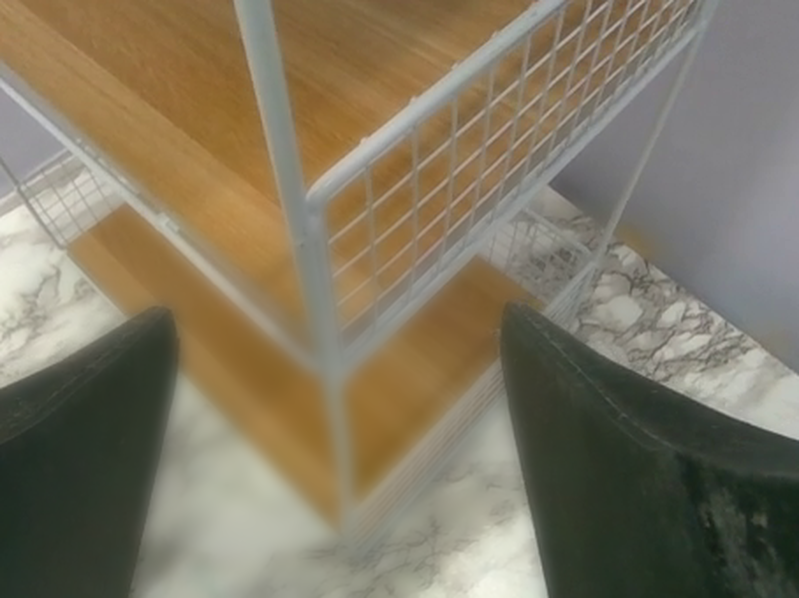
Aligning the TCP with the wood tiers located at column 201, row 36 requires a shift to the left.
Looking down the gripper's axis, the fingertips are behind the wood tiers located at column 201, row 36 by 0.132m.
